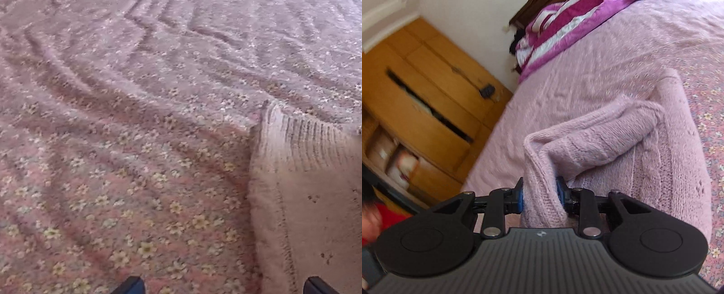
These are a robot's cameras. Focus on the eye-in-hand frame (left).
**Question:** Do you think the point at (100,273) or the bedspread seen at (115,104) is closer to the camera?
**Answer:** The point at (100,273).

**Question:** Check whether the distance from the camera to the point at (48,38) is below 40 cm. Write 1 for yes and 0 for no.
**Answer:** 0

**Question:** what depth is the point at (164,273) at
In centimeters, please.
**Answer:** Around 21.0 cm.

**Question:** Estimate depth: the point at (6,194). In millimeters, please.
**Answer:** Around 262 mm.

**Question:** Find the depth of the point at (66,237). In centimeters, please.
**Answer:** Around 23.3 cm.

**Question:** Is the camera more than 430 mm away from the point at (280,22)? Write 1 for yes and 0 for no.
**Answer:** 1

